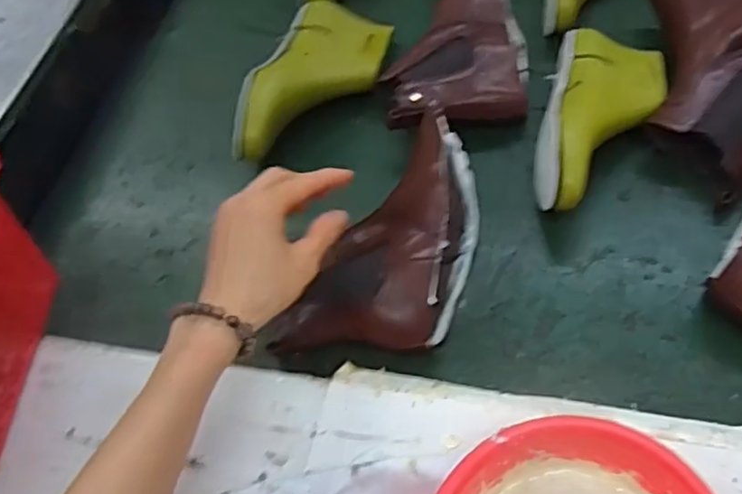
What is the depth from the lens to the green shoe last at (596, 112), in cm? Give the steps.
Opposite edges: (595, 29), (549, 211)
Actual size parallel to the image plane: about 18.3 cm
Size in the image = sqrt((595 - 549)^2 + (211 - 29)^2) = 188 px
Focal length: about 640 px
Distance = focal length * actual size / size in the image = 640 * 18.3 / 188 = 62.3 cm
